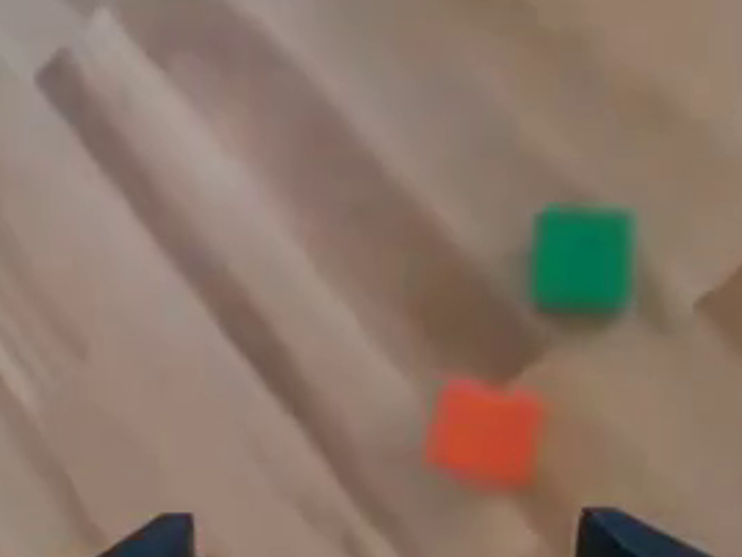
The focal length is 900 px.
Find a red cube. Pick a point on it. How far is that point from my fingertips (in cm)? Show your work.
Where the fingertips would meet: at (395, 546), depth ≈ 10.9 cm
Red cube: at (477, 433), depth ≈ 28.8 cm
Forward = object depth − fingertip depth = 28.8 − 10.9 = 17.9 cm
Right of the fingertips ≈ 4.4 cm
Down from the fingertips ≈ -0.5 cm
Straight-line distance = √(forward² + right² + down²) = √(17.9² + 4.4² + (-0.5)²) = 18.4 cm
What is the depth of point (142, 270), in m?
0.361
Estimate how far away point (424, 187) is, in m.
0.328
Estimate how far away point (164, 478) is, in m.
0.351
